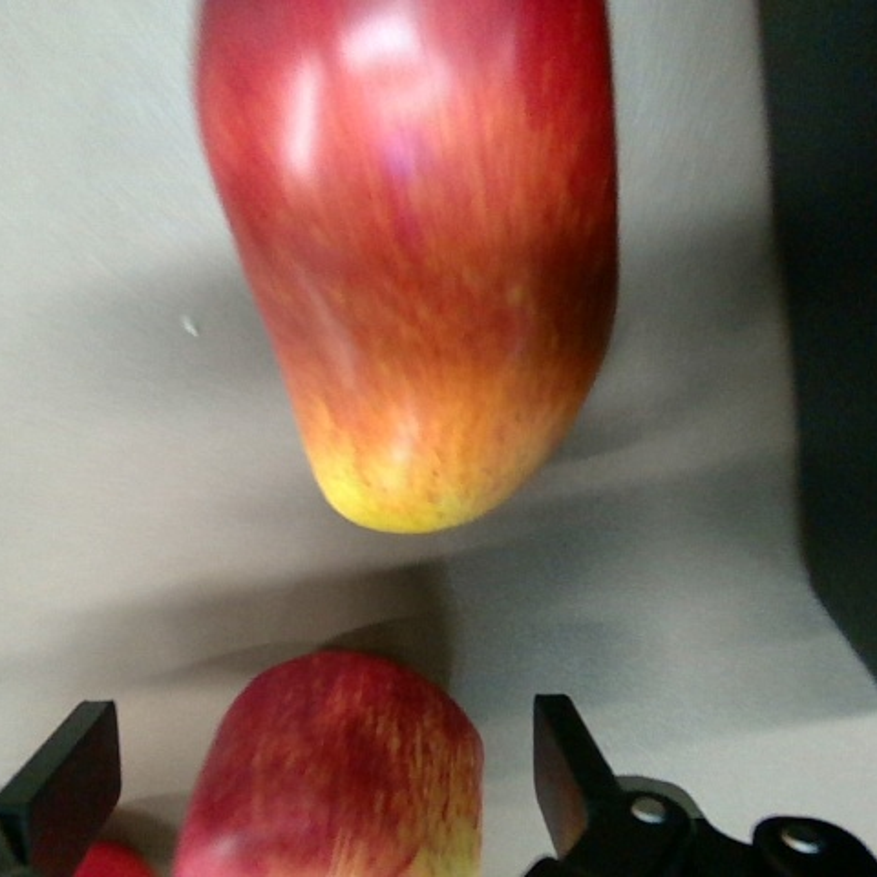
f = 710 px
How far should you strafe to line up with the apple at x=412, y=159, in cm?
Right by 1.5 centimeters.

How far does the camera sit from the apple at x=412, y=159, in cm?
9.0 centimeters.

